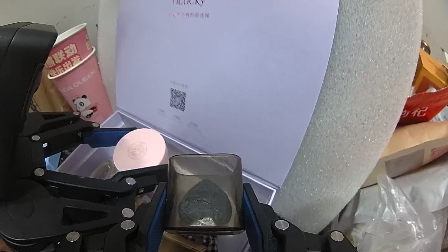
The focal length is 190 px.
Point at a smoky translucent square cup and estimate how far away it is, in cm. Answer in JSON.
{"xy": [204, 185], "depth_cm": 10.5}
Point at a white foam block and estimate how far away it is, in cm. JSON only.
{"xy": [333, 134], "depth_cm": 10.9}
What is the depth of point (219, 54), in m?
0.134
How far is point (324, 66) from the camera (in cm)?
9.6
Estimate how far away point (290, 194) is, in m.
0.154
